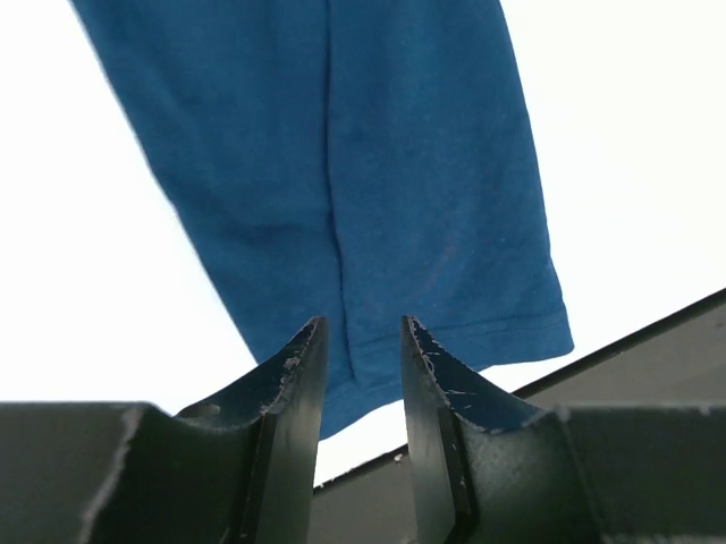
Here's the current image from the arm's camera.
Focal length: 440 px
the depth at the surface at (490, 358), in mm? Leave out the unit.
245

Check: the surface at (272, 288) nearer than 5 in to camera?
No.

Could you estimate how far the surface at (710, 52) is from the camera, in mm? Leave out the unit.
218

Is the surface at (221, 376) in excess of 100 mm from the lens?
Yes.

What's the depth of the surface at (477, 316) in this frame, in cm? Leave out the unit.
23.8

